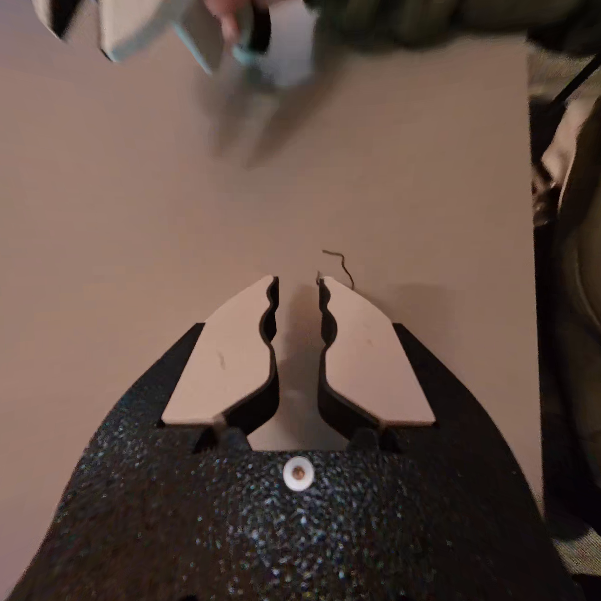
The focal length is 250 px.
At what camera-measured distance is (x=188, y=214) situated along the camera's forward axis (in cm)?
19.8

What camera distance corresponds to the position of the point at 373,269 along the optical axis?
0.597ft

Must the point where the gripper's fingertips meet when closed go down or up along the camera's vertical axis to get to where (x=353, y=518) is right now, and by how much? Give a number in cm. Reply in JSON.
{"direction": "down", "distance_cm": 4.8}

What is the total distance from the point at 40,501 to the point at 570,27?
1.738 ft

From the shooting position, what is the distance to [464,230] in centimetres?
18.2

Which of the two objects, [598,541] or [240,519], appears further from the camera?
[598,541]

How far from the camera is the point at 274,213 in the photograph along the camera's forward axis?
7.63 inches

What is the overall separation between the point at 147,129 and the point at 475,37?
0.921 feet

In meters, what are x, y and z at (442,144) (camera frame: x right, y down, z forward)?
(0.109, -0.120, 0.194)

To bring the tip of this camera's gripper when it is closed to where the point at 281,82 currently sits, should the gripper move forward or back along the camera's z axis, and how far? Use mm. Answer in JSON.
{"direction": "forward", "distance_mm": 69}

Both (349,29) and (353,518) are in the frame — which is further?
(349,29)

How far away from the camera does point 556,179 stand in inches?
8.05

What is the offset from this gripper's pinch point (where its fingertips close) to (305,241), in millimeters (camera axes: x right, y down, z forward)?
(5, -34, 46)

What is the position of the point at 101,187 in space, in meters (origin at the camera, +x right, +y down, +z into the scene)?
(-0.163, -0.092, 0.206)

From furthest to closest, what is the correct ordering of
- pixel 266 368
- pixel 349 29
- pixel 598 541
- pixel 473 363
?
1. pixel 598 541
2. pixel 349 29
3. pixel 473 363
4. pixel 266 368

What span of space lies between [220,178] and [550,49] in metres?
0.307

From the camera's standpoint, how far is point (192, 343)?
0.084 m

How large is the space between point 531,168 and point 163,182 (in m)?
0.282

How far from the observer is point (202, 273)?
0.190m

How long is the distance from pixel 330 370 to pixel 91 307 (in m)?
0.203

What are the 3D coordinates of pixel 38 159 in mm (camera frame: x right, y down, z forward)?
(-222, -120, 214)

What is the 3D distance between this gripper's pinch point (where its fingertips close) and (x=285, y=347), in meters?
0.057

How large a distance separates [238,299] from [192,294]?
9.7 cm

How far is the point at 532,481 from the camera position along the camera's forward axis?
15.5 cm

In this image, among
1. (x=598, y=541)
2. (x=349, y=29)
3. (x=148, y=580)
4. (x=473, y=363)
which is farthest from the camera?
(x=598, y=541)

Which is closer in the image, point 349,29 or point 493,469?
point 493,469

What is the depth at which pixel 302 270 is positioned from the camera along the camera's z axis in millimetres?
185
